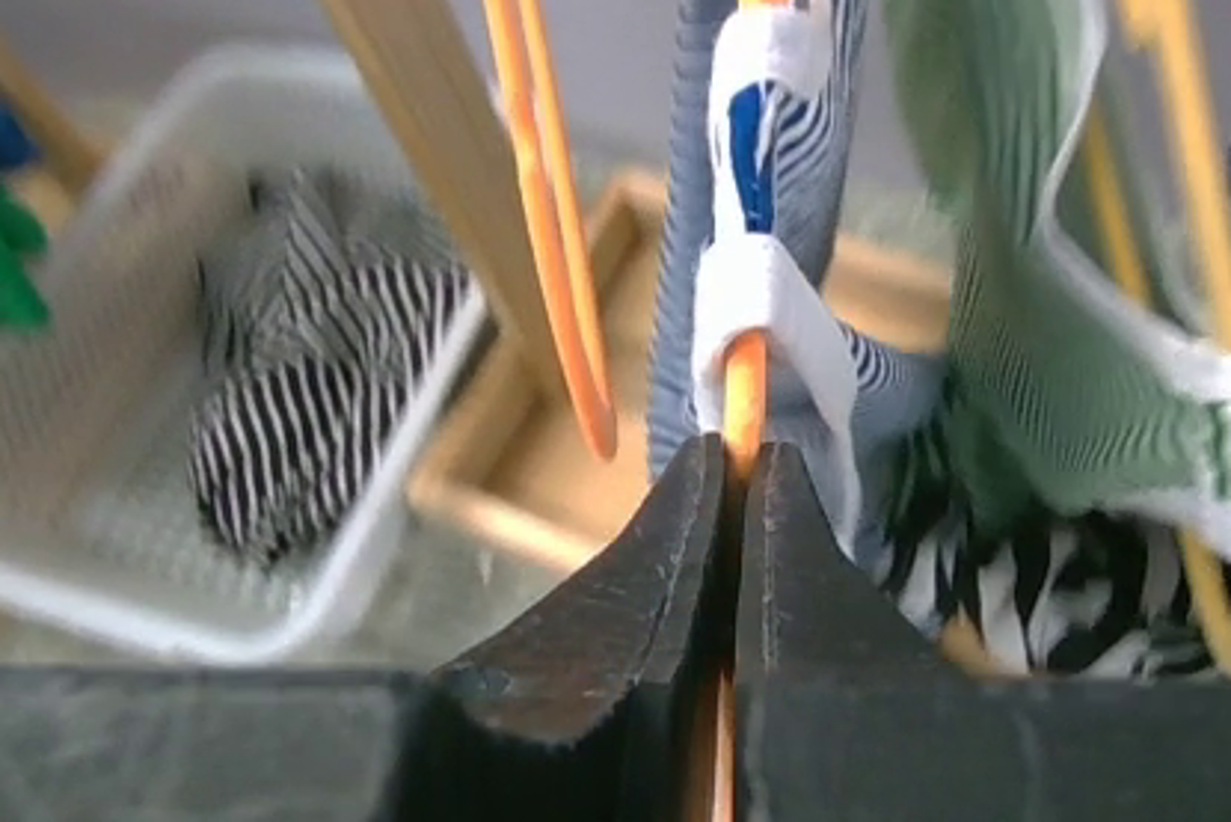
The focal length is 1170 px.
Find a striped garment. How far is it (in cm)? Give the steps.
Pixel: (327, 301)
Edge pixels: (205, 525), (379, 194)
Size in the image = sqrt((379 - 205)^2 + (525 - 194)^2) = 374 px
Actual size ≈ 22.0 cm
Depth = focal length * actual size / size in the image = 1170 * 22.0 / 374 = 68.8 cm
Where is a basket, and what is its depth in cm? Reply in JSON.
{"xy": [43, 500], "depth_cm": 65.6}
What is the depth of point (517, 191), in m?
0.579
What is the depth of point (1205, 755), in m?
0.032
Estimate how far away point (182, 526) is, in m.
0.667
